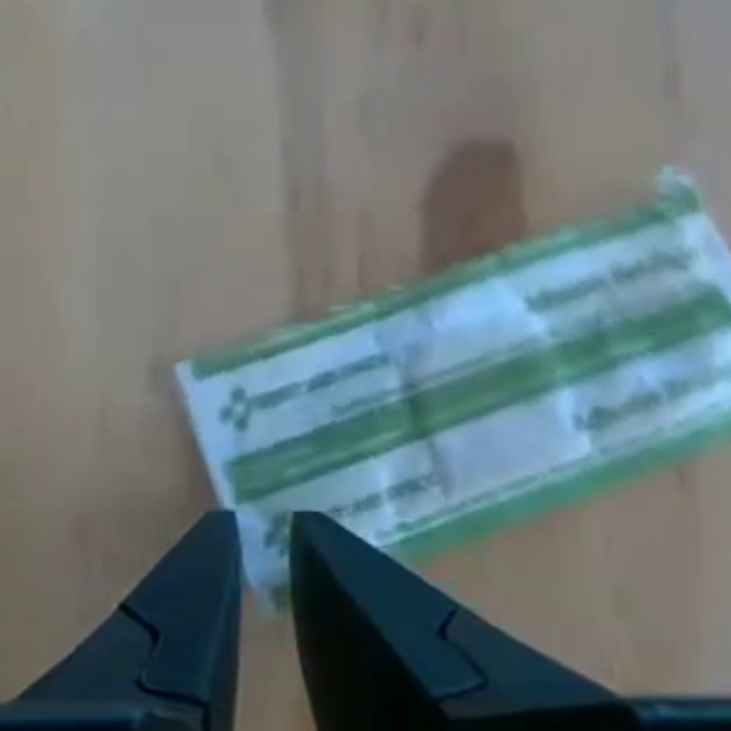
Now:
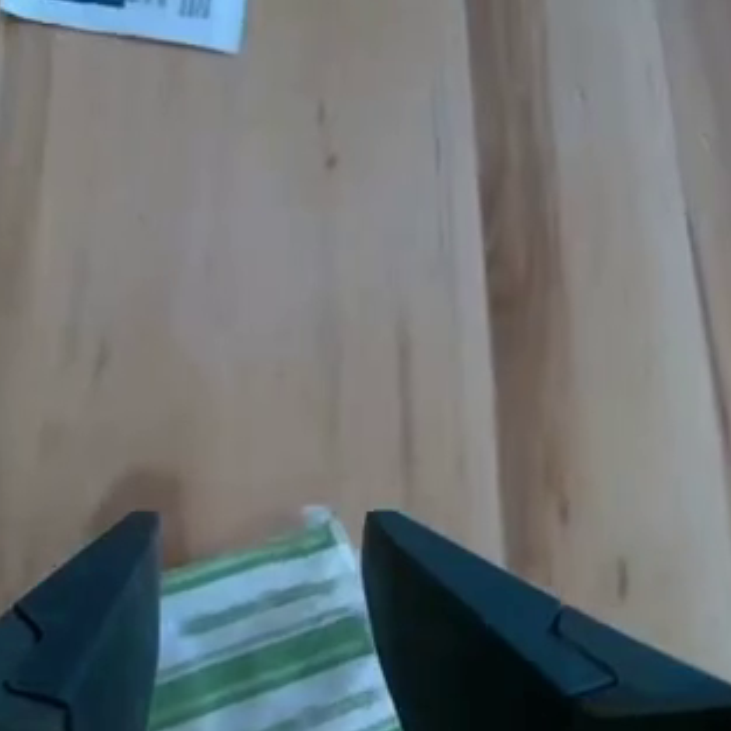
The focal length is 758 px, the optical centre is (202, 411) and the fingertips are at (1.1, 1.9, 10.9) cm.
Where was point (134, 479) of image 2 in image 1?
[464, 151]
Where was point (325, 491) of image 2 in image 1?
[674, 155]
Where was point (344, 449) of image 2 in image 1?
[692, 114]
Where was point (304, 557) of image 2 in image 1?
[658, 223]
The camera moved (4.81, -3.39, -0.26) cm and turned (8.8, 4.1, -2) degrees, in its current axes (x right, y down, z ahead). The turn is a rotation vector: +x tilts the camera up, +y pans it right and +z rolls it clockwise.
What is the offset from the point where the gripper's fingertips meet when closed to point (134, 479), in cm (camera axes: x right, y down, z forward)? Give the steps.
In image 1: (464, 151)
Lens distortion: small
Corrected for the turn = (464, 151) rotated by (-8.8, -4.1, 2) degrees = (402, 287)
Parallax in x = 402 - 134 = 268 px
Pixels from centre = 402 - 202 = 200 px
Depth = (focal length * move right - pixels from centre * move ahead) / parallax = (758 * 4.81 - 200 * (-0.26)) / 268 = (3645.98 - (-52)) / 268 = 3697.98 / 268 = 13.8 cm
Right of the camera = (x - centre x) * depth / focal length = (134 - 202) * 13.8 / 758 = -1.2 cm
Down from the camera = (y - centre y) * depth / focal length = (479 - 411) * 13.8 / 758 = 1.2 cm
From the fingertips = (right, down, depth) - fingertips = (-1.2, 1.2, 13.8) - (1.1, 1.9, 10.9) = (-2.3, -0.7, 2.9) cm
Would the fingertips close on that exact spot? no
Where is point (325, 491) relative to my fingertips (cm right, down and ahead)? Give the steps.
In image 1: (674, 155)
Lens distortion: small
Corrected for the turn = (674, 155) rotated by (-8.8, -4.1, 2) degrees = (593, 301)
Parallax in x = 593 - 325 = 268 px
Pixels from centre = 593 - 202 = 391 px
Depth = (focal length * move right - pixels from centre * move ahead) / parallax = (758 * 4.81 - 391 * (-0.26)) / 268 = (3645.98 - (-101.66)) / 268 = 3747.64 / 268 = 14.0 cm
Right of the camera = (x - centre x) * depth / focal length = (325 - 202) * 14.0 / 758 = 2.3 cm
Down from the camera = (y - centre y) * depth / focal length = (491 - 411) * 14.0 / 758 = 1.5 cm
From the fingertips = (right, down, depth) - fingertips = (2.3, 1.5, 14.0) - (1.1, 1.9, 10.9) = (1.2, -0.4, 3.1) cm
Would the fingertips close on that exact spot? no
